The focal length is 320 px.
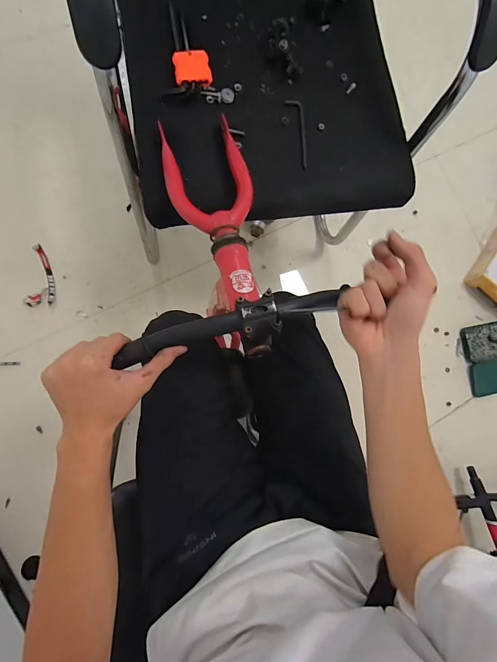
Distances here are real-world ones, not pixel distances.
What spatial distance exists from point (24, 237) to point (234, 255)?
0.782 meters

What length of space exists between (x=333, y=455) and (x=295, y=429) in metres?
0.061

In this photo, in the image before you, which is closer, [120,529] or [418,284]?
[418,284]

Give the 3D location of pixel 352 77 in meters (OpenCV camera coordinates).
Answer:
(0.181, -0.444, 0.557)

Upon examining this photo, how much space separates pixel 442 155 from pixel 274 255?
748mm

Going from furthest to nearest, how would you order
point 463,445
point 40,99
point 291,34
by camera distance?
point 463,445 → point 40,99 → point 291,34

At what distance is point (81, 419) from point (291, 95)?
1.923ft

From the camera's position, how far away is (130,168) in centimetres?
49.6

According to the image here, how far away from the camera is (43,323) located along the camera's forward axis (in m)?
0.862

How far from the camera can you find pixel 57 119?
88.4cm

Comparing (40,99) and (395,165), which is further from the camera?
(40,99)

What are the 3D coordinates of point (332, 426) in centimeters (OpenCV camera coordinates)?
(12.0, 13.6, 45.3)

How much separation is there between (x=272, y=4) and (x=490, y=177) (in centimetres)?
100.8

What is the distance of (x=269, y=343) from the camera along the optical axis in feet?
1.262

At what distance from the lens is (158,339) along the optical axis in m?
0.354

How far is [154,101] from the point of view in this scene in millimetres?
491

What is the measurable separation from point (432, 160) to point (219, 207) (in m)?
1.044

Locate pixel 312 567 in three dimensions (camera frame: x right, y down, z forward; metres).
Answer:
(0.075, 0.277, 0.373)

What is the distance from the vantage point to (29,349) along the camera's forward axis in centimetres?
85.4

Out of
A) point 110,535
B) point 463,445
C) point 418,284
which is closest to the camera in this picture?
point 418,284

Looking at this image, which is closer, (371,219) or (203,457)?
(203,457)

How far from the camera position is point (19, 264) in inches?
33.86

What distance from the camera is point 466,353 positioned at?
1.082 m
